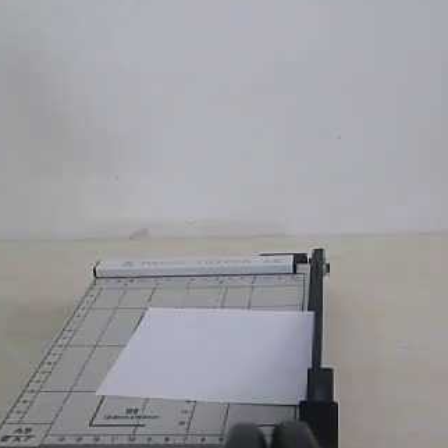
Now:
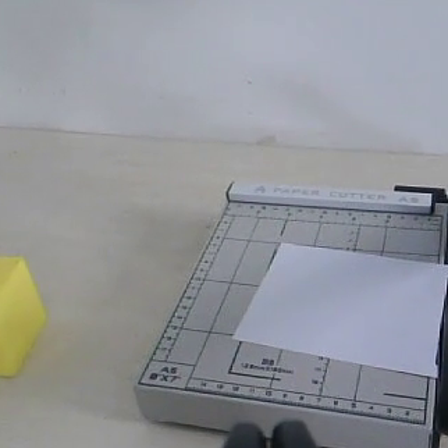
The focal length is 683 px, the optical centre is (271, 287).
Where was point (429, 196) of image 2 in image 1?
[291, 257]
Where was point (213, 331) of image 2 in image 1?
[74, 390]
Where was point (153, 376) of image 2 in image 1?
[5, 438]
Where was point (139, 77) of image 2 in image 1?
[5, 179]
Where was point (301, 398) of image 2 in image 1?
[166, 439]
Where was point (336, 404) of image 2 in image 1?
[203, 440]
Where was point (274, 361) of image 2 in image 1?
[139, 409]
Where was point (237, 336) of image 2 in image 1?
[99, 391]
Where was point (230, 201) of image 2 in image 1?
[97, 277]
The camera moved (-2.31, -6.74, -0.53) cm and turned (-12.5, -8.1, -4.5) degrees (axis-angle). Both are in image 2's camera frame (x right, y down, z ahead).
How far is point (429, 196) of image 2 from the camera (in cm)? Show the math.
Match in image 1: (291, 257)
Lens distortion: small
Without the rotation = (291, 257) rotated by (12.5, 8.1, 4.5) degrees = (400, 108)
Shift in y = 108 - 196 = -88 px
Pixels from centre = 108 - 287 = -179 px
Depth = (focal length · move down - pixels from centre · move ahead) / shift = (683 · (-6.74) - (-179) · (-0.53)) / (-88) = (-4603.42 - 94.87) / (-88) = -4698.29 / (-88) = 53.4 cm
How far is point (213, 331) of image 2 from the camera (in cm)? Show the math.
Match in image 1: (74, 390)
Lens distortion: small
Without the rotation = (74, 390) rotated by (12.5, 8.1, 4.5) degrees = (175, 228)
Shift in y = 228 - 331 = -103 px
Pixels from centre = 228 - 287 = -59 px
Depth = (focal length · move down - pixels from centre · move ahead) / shift = (683 · (-6.74) - (-59) · (-0.53)) / (-103) = (-4603.42 - 31.27) / (-103) = -4634.69 / (-103) = 45.0 cm
